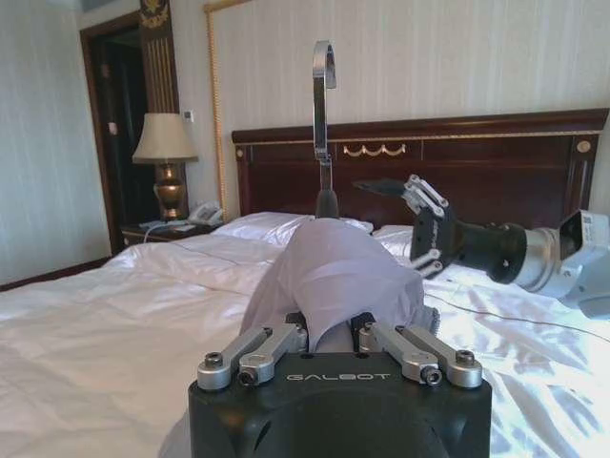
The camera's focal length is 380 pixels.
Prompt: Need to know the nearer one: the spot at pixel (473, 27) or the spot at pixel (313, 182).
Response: spot at pixel (473, 27)

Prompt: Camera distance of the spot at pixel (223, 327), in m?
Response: 1.02

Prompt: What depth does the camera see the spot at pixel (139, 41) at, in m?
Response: 3.28

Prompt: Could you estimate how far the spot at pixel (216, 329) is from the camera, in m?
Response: 1.01

